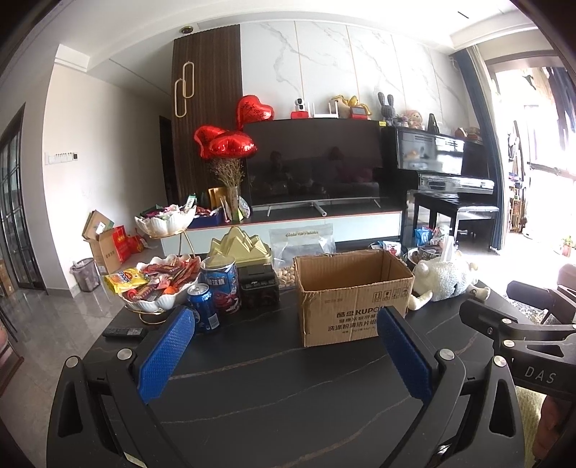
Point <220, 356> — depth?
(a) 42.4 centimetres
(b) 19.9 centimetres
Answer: a
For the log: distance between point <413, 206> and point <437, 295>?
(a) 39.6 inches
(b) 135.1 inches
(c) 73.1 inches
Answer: c
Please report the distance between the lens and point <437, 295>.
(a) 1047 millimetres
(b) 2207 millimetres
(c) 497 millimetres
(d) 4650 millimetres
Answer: c
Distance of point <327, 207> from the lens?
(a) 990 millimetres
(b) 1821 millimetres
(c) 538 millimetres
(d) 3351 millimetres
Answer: b
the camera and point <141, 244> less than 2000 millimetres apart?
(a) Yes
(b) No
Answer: b
